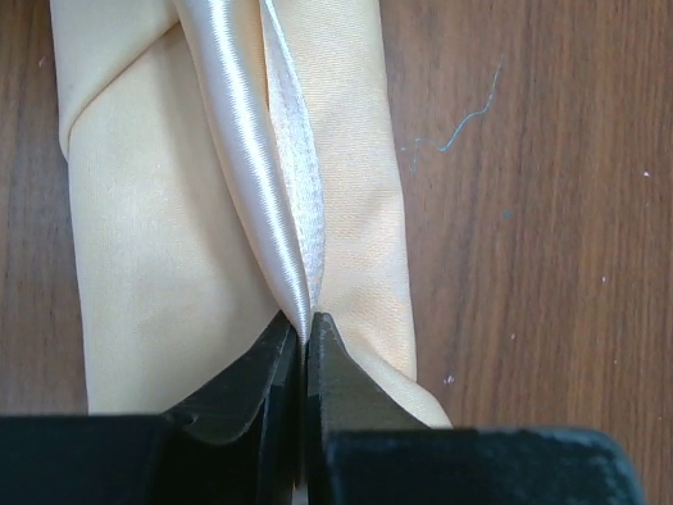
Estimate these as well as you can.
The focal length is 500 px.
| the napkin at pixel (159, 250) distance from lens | 14 centimetres |
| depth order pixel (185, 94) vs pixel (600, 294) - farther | pixel (600, 294) |
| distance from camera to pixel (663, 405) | 21 centimetres |
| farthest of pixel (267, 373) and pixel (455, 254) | pixel (455, 254) |
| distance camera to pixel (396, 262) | 16 centimetres |
